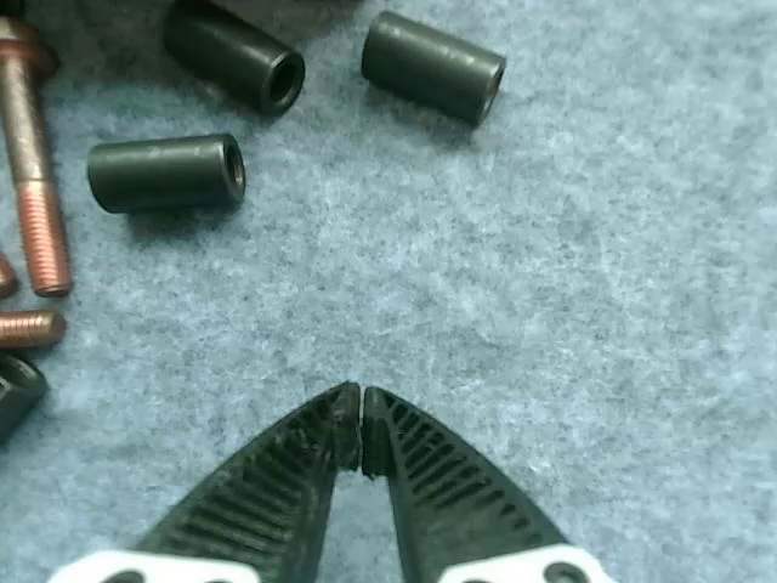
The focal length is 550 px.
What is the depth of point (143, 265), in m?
0.146
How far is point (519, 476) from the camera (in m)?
0.134
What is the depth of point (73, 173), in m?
0.151
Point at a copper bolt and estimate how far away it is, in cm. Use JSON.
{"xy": [33, 328], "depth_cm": 13.8}
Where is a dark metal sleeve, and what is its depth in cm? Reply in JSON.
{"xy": [410, 60], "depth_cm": 13.8}
